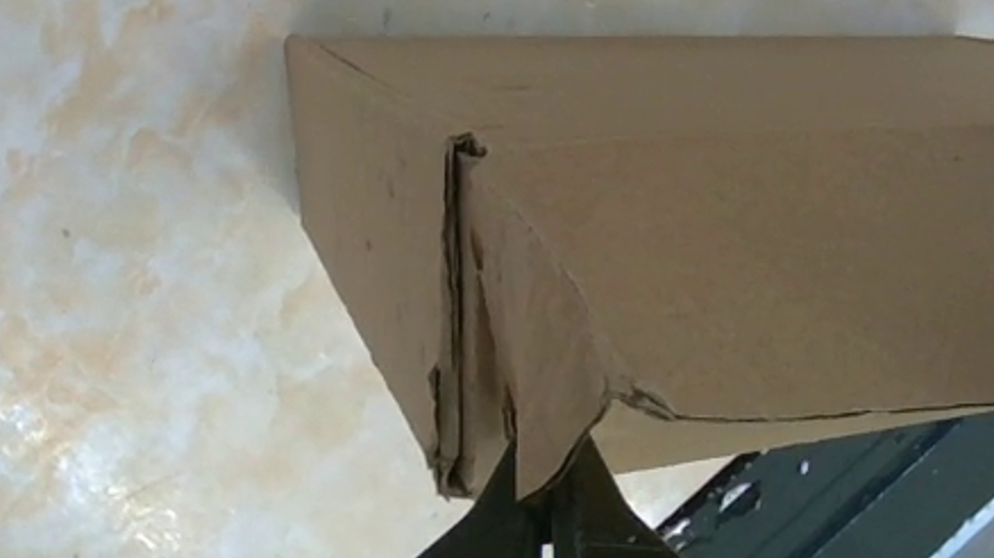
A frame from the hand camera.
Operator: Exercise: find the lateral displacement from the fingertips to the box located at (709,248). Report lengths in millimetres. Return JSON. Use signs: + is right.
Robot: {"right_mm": 21}
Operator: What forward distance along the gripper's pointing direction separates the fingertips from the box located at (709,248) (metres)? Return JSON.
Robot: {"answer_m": 0.013}
